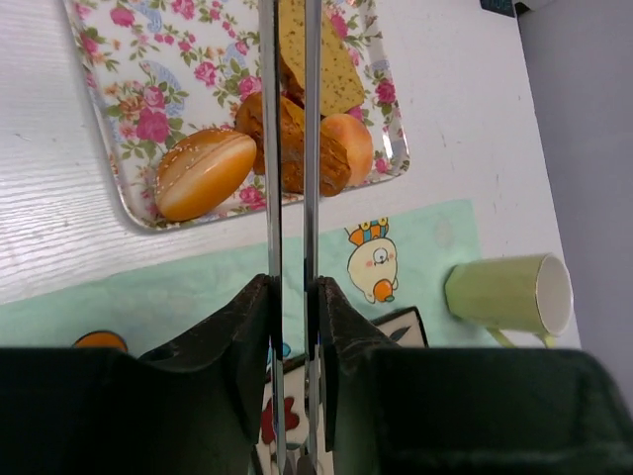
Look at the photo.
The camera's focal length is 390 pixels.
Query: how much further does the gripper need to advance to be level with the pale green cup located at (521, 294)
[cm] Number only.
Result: 11.7
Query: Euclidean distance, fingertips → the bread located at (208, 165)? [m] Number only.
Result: 0.131
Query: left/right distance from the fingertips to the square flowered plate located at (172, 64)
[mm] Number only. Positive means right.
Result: -99
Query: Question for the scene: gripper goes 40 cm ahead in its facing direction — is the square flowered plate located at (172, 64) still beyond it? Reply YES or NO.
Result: NO
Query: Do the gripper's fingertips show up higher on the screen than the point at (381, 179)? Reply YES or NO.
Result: NO
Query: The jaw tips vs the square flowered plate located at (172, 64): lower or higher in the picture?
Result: lower
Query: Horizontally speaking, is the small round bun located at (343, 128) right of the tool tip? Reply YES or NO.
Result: YES
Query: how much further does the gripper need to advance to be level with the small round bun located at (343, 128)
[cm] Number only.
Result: 20.7
